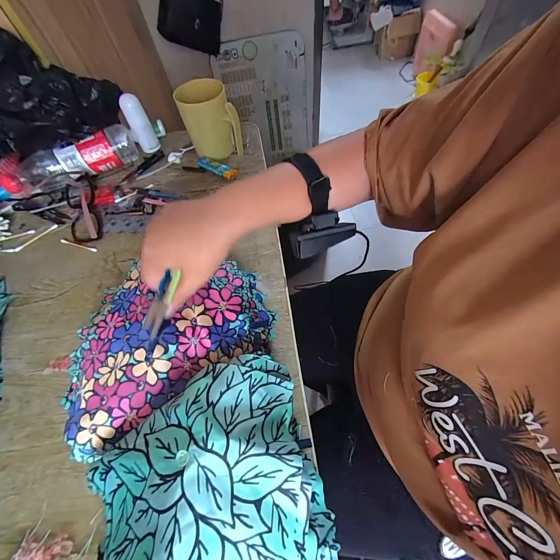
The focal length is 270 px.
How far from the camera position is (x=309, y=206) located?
0.923 ft

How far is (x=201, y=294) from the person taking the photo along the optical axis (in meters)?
0.28

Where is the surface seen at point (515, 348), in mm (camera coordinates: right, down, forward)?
(139, 40, 161)

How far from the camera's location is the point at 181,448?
19.6 cm

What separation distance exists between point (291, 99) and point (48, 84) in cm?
113.5

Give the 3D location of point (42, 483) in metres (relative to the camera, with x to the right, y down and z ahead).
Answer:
(-0.238, 0.204, 0.273)

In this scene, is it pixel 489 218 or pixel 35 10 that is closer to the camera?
pixel 489 218

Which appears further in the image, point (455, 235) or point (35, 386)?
point (35, 386)

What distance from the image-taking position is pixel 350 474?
1.345 feet

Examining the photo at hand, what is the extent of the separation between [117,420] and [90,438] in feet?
0.10

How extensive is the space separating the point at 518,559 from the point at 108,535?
0.923 ft

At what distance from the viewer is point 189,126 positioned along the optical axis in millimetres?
463

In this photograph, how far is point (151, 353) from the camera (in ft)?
0.84

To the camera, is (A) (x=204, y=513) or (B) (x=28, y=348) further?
(B) (x=28, y=348)

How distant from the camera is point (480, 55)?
1.38 m

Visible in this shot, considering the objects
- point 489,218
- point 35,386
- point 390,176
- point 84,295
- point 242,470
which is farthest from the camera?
point 84,295

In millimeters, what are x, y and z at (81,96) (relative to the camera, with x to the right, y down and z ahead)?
(-332, -307, 455)

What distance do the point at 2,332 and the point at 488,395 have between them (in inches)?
21.09

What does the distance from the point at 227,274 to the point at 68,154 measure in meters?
0.40

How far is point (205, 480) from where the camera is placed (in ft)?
0.62

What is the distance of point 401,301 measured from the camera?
0.28 m

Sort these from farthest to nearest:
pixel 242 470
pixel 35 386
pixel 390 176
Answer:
pixel 35 386
pixel 390 176
pixel 242 470

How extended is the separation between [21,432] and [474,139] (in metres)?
0.50
